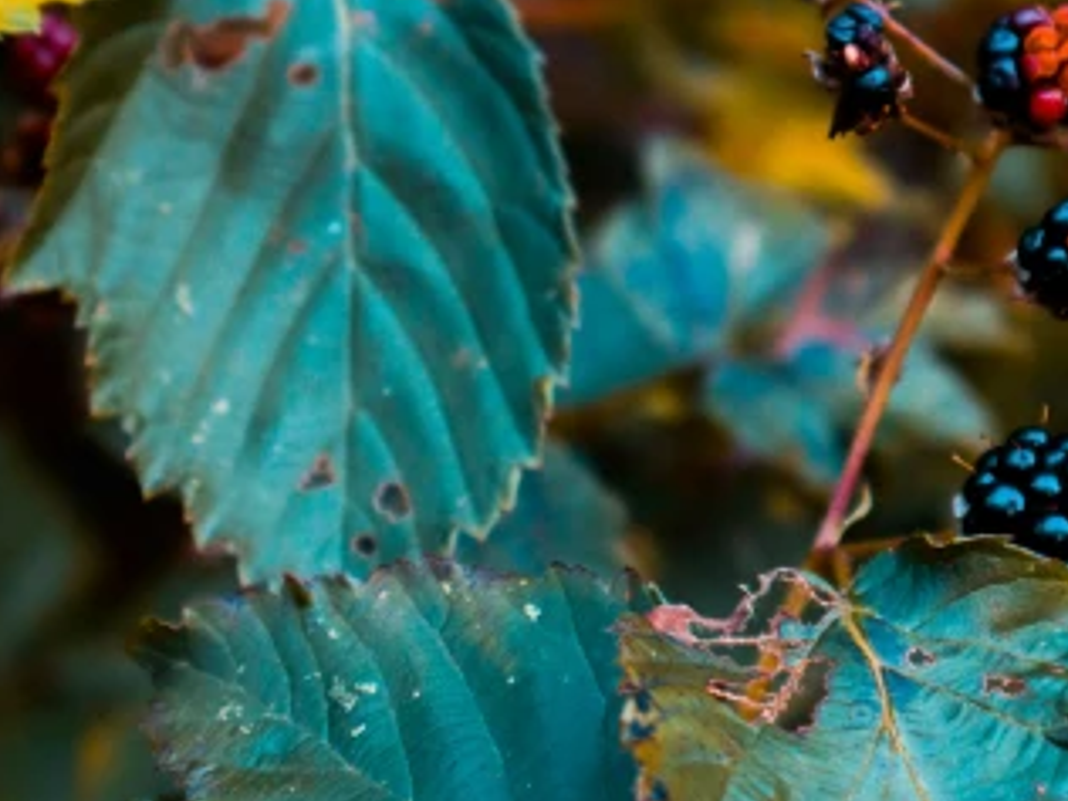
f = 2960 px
the green leaf at (316, 234) depth:
31.0cm.
distance from camera to the plant stem at (904, 343):
28.5cm.
